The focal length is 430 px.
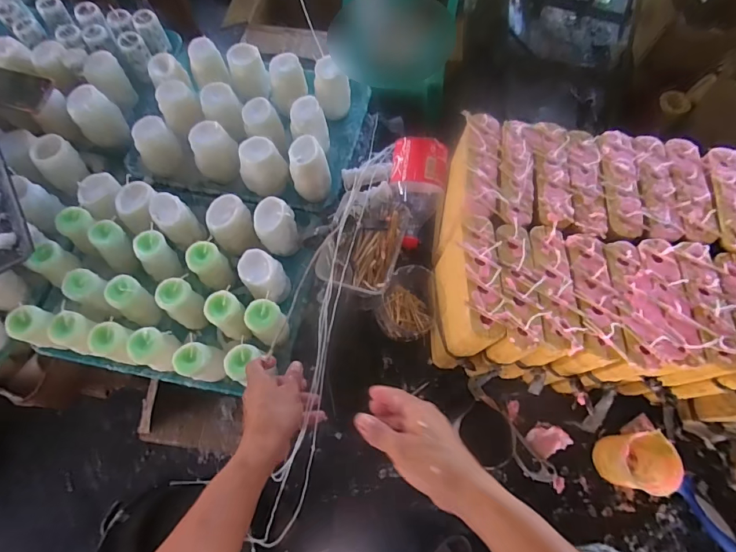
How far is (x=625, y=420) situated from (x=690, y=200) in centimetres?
35.0

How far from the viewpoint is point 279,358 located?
0.71m

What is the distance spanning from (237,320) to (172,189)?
35.6cm

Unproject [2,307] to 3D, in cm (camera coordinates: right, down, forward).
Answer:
(-61.4, 5.3, 71.3)

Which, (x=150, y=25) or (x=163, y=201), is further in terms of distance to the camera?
(x=150, y=25)

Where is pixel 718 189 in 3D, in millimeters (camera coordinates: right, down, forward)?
(471, -117, 574)

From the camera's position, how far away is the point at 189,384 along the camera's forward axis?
2.295ft

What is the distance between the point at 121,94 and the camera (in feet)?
2.87

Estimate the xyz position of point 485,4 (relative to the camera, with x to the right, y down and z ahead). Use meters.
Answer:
(0.511, -1.181, 1.857)

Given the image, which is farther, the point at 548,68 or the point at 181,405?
the point at 548,68

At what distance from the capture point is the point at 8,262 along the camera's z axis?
2.166 feet

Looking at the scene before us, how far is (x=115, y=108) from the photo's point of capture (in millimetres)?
828

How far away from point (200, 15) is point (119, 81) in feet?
4.48

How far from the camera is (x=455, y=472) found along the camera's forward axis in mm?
383

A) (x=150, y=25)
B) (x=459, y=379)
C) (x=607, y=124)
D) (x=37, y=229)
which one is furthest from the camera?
(x=607, y=124)

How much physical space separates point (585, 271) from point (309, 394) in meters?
0.39

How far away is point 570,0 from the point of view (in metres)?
1.95

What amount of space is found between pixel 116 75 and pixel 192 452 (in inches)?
41.25

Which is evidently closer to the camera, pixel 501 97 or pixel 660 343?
pixel 660 343

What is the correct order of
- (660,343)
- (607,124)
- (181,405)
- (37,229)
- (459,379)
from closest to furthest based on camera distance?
(660,343)
(459,379)
(37,229)
(181,405)
(607,124)

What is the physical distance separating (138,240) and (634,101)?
1714mm

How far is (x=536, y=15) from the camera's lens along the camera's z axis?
6.629 feet

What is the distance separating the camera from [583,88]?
1.86m
